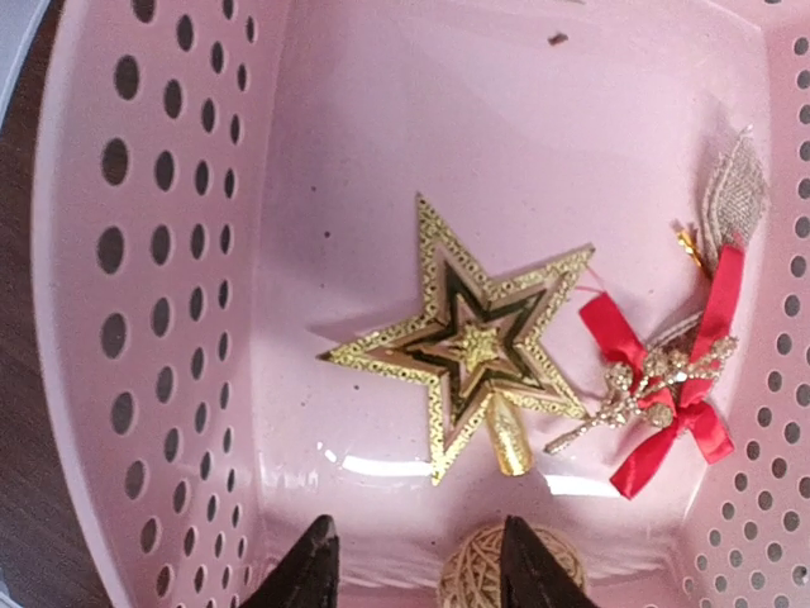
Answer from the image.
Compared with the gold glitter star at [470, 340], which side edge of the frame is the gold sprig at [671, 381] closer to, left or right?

Right.

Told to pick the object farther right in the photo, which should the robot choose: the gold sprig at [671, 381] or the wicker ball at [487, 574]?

The gold sprig.

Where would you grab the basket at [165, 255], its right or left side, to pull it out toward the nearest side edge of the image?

Left.

